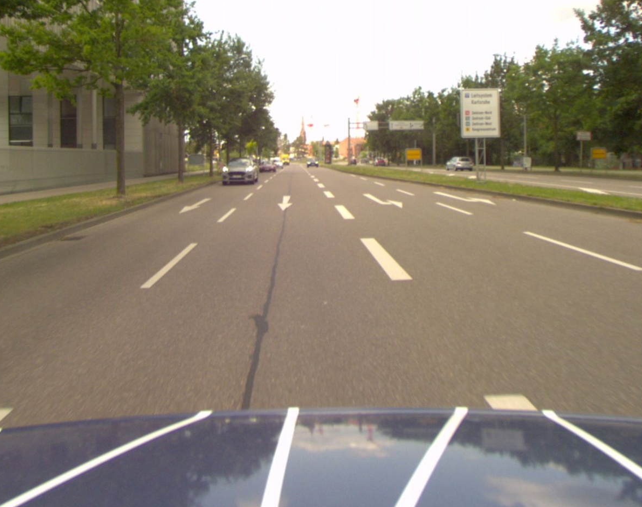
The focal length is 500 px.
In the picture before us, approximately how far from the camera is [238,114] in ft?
138

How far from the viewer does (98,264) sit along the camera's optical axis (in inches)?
320

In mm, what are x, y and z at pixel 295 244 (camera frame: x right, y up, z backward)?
(-501, 216, -9414)

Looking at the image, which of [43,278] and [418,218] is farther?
[418,218]

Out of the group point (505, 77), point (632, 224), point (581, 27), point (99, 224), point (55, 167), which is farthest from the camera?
point (505, 77)

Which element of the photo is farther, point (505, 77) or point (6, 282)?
point (505, 77)

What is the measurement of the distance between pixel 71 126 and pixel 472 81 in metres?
36.6

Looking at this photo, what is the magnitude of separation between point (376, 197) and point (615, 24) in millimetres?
21899

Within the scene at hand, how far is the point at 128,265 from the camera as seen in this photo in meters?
7.98

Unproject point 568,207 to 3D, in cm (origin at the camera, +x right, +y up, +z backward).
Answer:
(630, 126, -1313)

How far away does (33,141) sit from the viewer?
40328 millimetres

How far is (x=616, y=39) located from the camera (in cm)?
2606

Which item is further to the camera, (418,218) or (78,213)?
(78,213)

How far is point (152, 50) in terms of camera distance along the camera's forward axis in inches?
562

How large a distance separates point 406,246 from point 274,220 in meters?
4.68

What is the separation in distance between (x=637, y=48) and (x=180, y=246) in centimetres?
2716

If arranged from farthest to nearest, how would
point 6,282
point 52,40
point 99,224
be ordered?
point 52,40 > point 99,224 > point 6,282

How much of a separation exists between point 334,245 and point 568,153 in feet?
189

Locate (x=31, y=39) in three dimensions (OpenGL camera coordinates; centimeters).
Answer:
(-835, 610, -1299)

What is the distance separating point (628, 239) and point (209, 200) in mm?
13742

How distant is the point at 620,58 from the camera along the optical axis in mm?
25894

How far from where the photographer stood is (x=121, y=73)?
638 inches

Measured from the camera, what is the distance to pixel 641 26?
2493 cm
